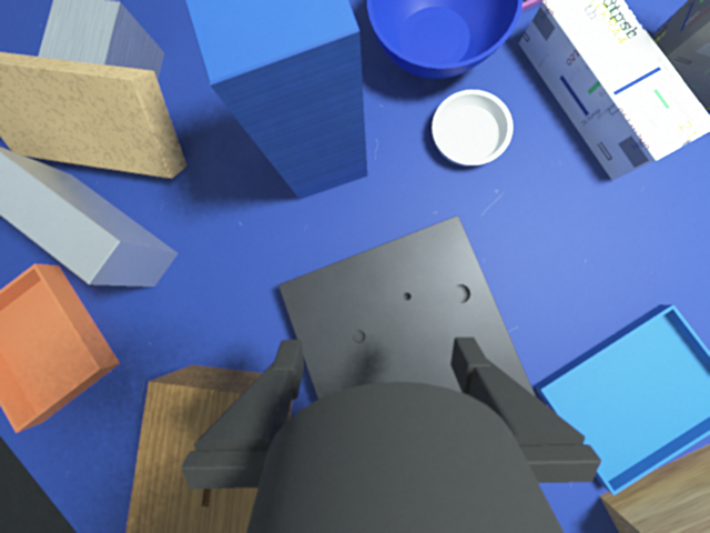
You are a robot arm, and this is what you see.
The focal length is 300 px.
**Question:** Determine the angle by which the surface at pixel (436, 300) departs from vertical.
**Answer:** About 90 deg.

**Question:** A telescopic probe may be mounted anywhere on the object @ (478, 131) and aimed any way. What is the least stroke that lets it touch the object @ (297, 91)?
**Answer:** About 2.3 inches.

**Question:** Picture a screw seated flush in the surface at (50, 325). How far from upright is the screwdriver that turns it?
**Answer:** About 0 deg.

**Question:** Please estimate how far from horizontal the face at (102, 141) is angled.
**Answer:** About 49 deg.

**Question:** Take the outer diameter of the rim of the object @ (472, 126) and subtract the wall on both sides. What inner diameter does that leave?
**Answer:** About 2.2 inches.

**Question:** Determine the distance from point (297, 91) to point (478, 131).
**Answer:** About 7.0 inches.

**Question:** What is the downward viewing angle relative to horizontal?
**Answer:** About 84 deg.

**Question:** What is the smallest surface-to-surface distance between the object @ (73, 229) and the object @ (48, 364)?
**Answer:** About 1.4 inches.

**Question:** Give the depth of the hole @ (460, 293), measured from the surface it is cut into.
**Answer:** About 0.2 inches.

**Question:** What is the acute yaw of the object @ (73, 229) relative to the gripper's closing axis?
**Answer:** About 36 deg.

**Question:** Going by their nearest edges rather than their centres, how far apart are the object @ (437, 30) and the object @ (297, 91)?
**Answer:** About 1.6 inches.

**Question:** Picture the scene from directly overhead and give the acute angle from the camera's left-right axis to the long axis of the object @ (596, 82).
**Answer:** About 61 deg.

